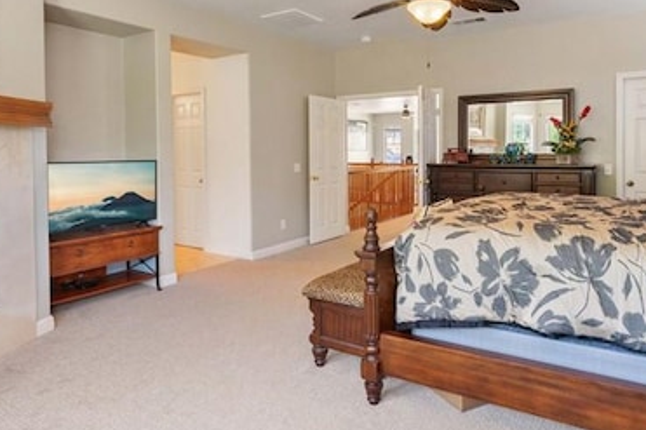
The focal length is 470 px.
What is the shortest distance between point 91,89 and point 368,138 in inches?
338

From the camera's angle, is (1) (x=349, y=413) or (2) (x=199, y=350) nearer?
(1) (x=349, y=413)

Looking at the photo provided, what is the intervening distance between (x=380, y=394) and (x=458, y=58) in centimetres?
474

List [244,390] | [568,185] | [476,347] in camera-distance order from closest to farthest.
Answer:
[476,347] < [244,390] < [568,185]

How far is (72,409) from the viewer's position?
254cm

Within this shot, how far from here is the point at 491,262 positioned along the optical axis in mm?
2037

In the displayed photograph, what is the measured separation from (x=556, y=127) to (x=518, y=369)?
406 cm

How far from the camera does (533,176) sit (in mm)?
5121

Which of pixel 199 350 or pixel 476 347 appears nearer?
pixel 476 347

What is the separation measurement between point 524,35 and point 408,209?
16.2ft

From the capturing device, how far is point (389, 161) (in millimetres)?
12343

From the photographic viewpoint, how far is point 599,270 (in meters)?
1.82

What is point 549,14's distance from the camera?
4746 millimetres

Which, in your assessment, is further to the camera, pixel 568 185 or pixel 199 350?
pixel 568 185

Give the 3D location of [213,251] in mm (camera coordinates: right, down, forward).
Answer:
(-1335, 421, 6050)

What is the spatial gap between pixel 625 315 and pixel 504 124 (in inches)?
168

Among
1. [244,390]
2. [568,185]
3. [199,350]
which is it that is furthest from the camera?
[568,185]

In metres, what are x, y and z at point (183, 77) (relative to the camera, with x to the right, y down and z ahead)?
(-1.77, -1.81, 6.07)

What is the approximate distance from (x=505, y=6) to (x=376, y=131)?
9373mm

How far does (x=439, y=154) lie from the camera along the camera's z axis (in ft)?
19.8

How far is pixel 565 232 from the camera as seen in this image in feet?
6.61

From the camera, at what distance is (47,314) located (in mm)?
3655

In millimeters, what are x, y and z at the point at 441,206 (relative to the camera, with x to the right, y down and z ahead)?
(800, -69, 3042)
